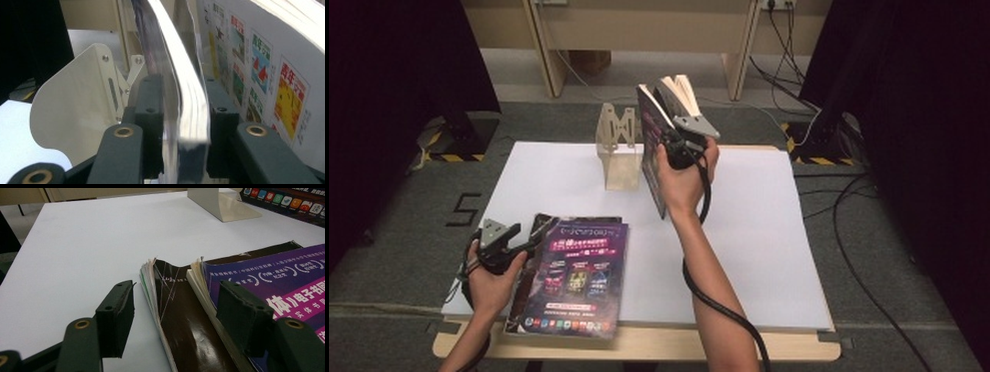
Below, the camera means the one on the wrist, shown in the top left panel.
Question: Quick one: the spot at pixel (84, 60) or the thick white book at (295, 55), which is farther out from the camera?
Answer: spot at pixel (84, 60)

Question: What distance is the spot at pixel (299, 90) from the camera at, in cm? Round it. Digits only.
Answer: 10

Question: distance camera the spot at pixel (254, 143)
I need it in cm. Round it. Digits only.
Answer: 7

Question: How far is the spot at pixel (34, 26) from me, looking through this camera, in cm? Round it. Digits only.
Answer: 131

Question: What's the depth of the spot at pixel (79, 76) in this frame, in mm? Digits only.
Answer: 298

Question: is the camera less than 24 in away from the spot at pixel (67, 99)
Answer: Yes.

